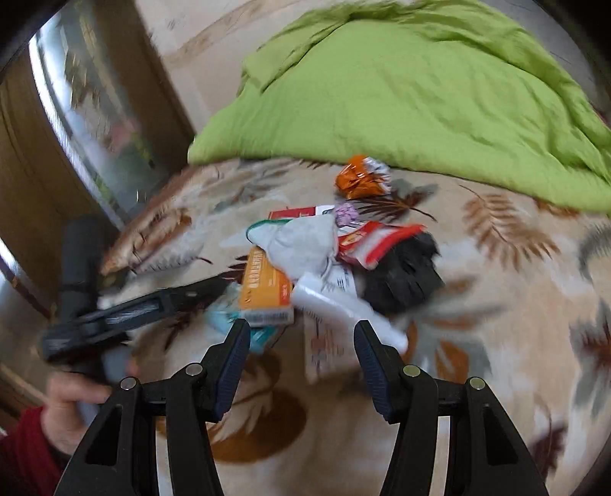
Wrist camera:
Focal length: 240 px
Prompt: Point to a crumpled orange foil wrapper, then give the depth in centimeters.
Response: (359, 177), 29.9 cm

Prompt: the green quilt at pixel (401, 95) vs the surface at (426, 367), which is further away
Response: the green quilt at pixel (401, 95)

